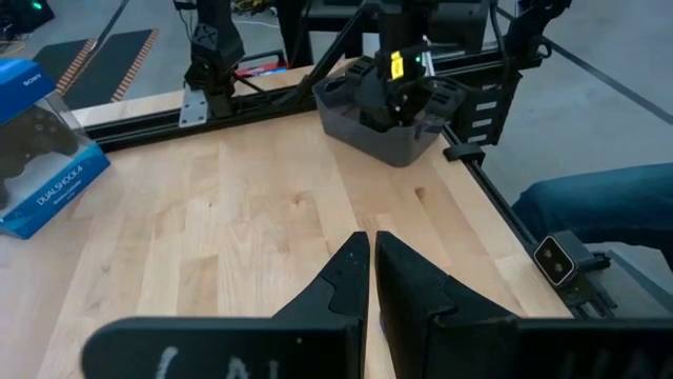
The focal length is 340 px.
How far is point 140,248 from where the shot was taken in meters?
0.459

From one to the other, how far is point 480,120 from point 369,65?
13.98 inches

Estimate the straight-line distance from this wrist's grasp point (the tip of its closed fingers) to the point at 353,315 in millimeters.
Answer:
50

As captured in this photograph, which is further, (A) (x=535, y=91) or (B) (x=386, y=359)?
(A) (x=535, y=91)

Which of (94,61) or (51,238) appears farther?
(94,61)

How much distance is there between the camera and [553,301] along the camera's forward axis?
1.186ft

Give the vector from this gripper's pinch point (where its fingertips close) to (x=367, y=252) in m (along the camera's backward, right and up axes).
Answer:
(0.020, -0.003, 0.004)

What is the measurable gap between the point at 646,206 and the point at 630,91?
6.343ft

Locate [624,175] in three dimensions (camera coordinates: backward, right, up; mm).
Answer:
(-677, 573, 36)

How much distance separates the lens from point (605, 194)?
66.0 cm

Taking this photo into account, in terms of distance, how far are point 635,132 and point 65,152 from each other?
93.39 inches

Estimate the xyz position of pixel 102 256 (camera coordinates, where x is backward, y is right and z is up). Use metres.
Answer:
(-0.454, -0.318, -0.085)

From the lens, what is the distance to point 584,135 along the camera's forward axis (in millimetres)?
1796

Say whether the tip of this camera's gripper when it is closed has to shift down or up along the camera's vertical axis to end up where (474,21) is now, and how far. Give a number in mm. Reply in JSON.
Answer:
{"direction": "up", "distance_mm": 209}

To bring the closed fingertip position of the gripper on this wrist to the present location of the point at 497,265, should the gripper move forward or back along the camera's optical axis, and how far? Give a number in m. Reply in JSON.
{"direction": "forward", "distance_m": 0.287}

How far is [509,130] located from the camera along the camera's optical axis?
187.6cm

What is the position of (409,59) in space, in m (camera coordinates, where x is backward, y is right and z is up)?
(-0.442, 0.092, 0.174)

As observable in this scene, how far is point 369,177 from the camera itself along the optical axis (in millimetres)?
515

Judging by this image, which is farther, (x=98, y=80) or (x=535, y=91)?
(x=98, y=80)

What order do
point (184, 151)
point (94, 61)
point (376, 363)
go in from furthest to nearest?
1. point (94, 61)
2. point (184, 151)
3. point (376, 363)

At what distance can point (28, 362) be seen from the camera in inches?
14.35

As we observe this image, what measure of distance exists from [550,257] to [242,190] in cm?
41.3

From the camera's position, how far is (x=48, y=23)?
3.636 m

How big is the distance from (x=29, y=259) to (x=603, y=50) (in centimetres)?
320.7

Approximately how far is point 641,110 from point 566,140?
556 millimetres

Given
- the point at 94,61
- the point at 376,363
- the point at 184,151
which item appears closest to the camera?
the point at 376,363

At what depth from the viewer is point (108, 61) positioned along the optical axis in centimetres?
286.8
